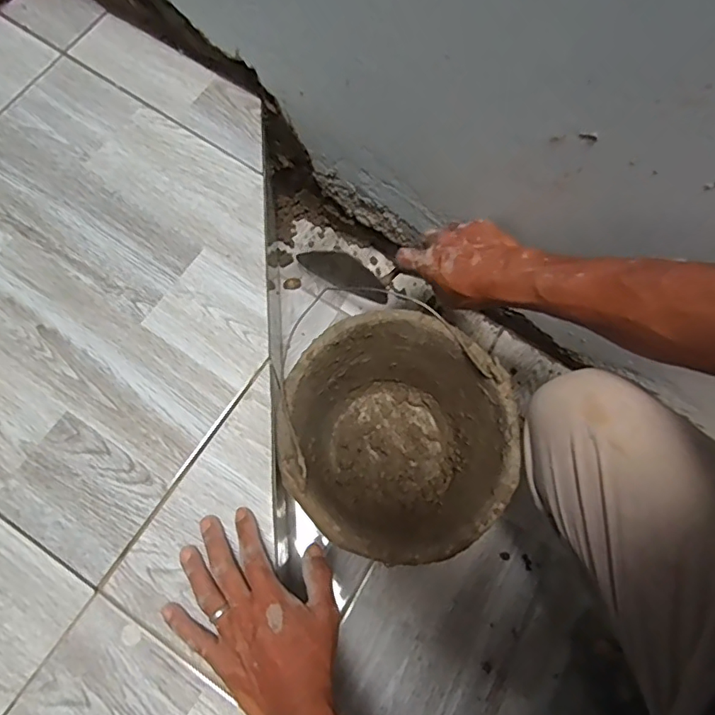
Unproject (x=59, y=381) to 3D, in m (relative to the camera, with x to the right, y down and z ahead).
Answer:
(-0.276, 0.023, 0.501)

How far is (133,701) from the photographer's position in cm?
42.9

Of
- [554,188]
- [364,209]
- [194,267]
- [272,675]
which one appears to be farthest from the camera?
[364,209]

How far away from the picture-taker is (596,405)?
462 mm

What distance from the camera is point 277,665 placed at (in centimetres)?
40.1

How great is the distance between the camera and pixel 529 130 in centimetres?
43.5

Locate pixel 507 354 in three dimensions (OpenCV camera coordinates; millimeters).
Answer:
(202, -4, 729)

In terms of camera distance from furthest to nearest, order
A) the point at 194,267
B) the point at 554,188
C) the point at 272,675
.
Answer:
1. the point at 194,267
2. the point at 554,188
3. the point at 272,675

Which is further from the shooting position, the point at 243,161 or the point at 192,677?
the point at 243,161

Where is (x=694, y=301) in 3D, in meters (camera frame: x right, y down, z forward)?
(0.227, -0.038, 0.365)

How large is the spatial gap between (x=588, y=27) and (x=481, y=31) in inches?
3.04

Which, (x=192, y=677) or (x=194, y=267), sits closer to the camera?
(x=192, y=677)

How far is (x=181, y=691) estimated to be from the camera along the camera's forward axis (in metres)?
0.431

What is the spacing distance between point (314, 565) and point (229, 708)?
12.6 cm

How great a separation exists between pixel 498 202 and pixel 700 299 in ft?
0.695

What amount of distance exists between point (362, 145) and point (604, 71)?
0.257 m

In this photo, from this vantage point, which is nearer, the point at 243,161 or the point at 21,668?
the point at 21,668

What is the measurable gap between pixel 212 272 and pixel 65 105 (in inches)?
10.32

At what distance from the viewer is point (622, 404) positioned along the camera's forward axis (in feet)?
1.506

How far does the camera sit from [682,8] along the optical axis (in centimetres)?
30.7

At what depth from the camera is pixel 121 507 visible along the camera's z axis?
472 mm

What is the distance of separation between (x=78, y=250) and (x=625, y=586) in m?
0.579

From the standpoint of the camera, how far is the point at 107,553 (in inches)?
18.15
